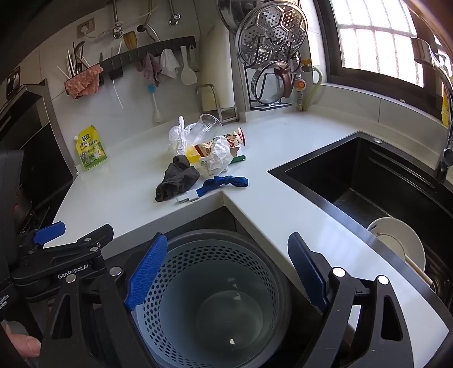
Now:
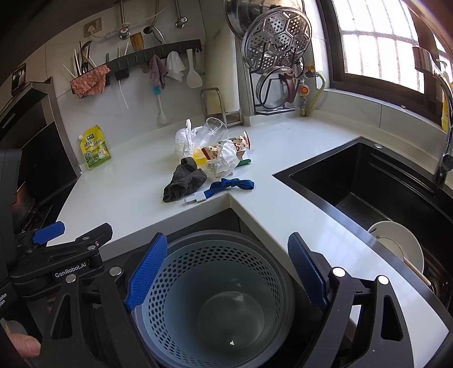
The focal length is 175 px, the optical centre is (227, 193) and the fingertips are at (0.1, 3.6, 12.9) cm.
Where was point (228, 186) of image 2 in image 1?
[221, 184]
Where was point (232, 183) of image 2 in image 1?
[225, 181]
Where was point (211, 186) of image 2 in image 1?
[204, 184]
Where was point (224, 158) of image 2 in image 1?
[217, 155]
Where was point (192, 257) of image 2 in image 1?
[187, 257]
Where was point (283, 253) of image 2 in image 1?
[277, 253]
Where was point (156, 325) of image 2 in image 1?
[152, 326]
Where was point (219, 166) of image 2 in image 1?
[212, 163]
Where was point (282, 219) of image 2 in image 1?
[278, 217]
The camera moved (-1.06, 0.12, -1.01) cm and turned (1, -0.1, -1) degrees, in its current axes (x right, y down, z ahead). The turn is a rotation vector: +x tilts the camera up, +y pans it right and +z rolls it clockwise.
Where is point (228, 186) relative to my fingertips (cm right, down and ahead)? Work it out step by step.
Same point in image 1: (221, 184)
Lens distortion: small
Without the rotation = (221, 184) rotated by (-1, 0.1, 1) degrees = (221, 187)
Parallax in x = 221 - 228 = -7 px, too small to triangulate
Depth by eye ~ 31.6 cm
Right of the camera = (x - centre x) * depth / focal length = (228 - 227) * 31.6 / 175 = 0.2 cm
Down from the camera = (y - centre y) * depth / focal length = (186 - 193) * 31.6 / 175 = -1.3 cm
Offset = (right, down, depth) - fingertips = (0.2, -1.3, 31.6) - (0.1, 3.6, 12.9) = (0.1, -4.9, 18.7) cm
Would closing now pinch that exact spot? no
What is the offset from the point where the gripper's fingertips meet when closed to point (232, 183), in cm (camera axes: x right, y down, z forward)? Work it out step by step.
Same point in image 1: (225, 181)
Lens distortion: small
Without the rotation = (225, 181) rotated by (-1, 0.1, 1) degrees = (225, 184)
Parallax in x = 225 - 232 = -7 px, too small to triangulate
Depth by eye ~ 31.0 cm
Right of the camera ~ 0.9 cm
Down from the camera ~ -1.6 cm
Offset = (right, down, depth) - fingertips = (0.9, -1.6, 31.0) - (0.1, 3.6, 12.9) = (0.8, -5.2, 18.1) cm
Would closing now pinch that exact spot? no
